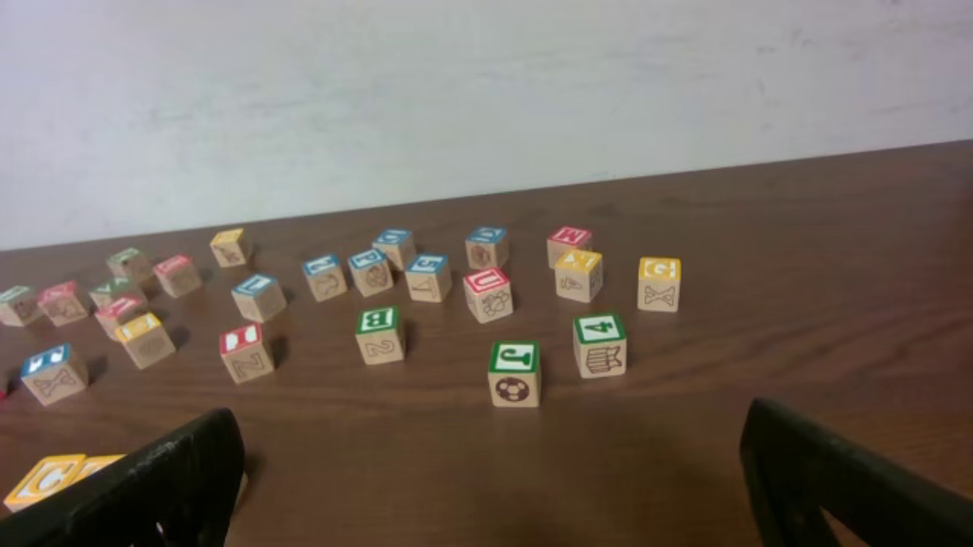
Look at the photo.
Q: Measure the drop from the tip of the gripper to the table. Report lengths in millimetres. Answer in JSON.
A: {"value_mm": 166}
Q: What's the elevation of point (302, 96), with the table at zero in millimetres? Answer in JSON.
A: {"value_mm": 146}
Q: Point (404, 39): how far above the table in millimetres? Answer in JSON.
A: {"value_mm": 189}
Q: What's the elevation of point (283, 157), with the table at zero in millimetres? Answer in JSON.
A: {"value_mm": 79}
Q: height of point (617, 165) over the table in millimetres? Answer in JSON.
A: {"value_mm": 16}
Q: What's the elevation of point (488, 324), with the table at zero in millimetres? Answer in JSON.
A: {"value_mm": 0}
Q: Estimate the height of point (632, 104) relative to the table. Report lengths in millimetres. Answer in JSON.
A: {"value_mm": 88}
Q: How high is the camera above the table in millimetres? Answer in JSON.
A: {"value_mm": 245}
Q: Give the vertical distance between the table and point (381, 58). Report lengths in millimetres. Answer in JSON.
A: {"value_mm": 174}
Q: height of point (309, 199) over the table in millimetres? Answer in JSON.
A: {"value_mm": 20}
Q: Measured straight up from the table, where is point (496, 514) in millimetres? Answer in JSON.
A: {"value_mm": 0}
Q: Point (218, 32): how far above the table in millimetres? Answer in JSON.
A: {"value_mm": 225}
